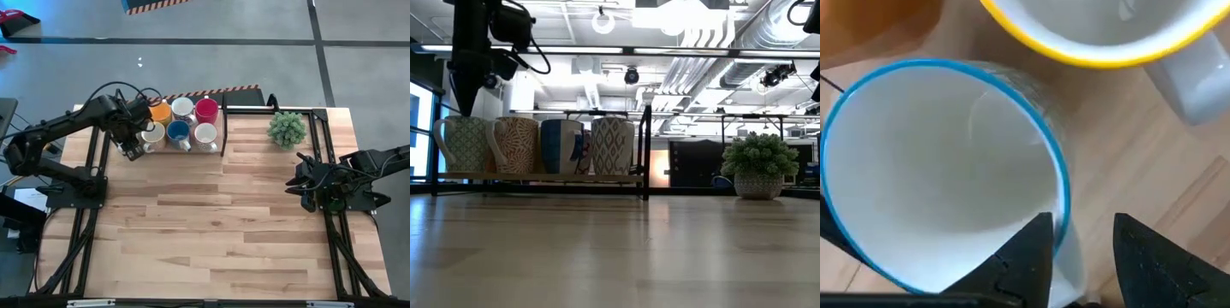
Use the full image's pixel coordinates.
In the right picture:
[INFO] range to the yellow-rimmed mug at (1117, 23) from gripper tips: 128 millimeters.
